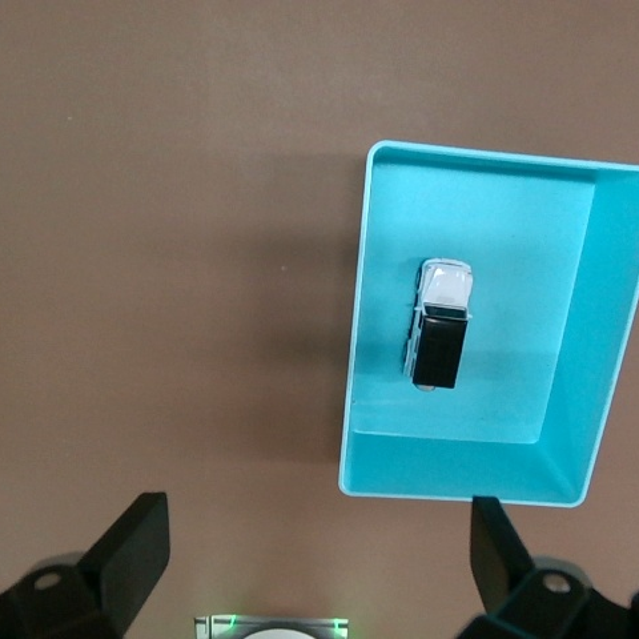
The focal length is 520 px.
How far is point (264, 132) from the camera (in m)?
0.479
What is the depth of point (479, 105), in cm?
47.7
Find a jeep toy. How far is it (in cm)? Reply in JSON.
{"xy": [443, 324], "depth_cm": 47.3}
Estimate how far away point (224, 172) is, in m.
0.489
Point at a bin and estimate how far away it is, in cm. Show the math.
Location: (623, 321)
Endpoints: (353, 316), (626, 344)
Apparent size = √((626 - 353)² + (344 - 316)²) = 274 px
Physical size ≈ 25.7 cm
Distance from the camera = focal length × physical size / apparent size = 520 × 25.7 / 274 = 48.8 cm
